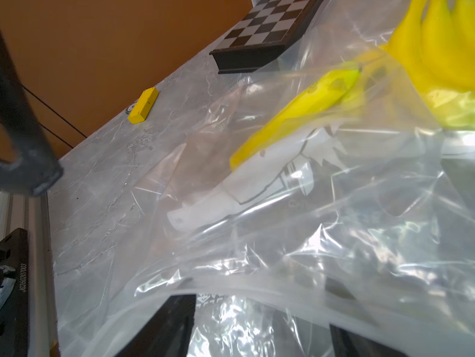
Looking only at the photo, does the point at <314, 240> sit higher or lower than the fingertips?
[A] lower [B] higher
[B] higher
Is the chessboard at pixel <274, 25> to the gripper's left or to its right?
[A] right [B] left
[A] right
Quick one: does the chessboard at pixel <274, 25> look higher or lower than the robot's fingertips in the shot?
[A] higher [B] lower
[A] higher
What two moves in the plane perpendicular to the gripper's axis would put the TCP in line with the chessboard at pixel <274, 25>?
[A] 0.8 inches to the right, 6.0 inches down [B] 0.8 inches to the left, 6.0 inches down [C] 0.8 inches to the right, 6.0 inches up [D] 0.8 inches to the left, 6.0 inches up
[C] 0.8 inches to the right, 6.0 inches up
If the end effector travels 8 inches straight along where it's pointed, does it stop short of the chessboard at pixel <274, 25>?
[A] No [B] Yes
[B] Yes
